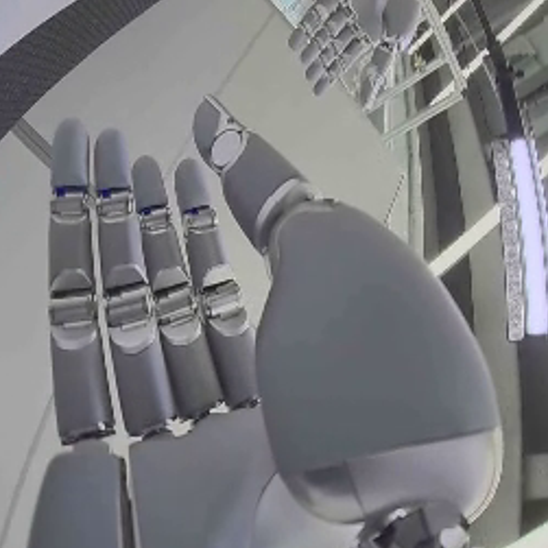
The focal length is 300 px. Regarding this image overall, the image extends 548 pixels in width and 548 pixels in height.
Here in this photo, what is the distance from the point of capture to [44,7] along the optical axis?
0.536 feet

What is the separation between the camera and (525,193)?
507 millimetres

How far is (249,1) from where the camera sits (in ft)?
3.923

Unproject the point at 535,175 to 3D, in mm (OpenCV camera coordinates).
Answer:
(589, -159, 488)

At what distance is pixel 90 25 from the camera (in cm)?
26.8

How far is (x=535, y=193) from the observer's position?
49.0 cm

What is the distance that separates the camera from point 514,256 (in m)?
0.519

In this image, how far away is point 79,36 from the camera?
26.1 centimetres

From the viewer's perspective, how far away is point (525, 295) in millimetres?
500

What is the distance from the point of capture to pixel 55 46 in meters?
0.228
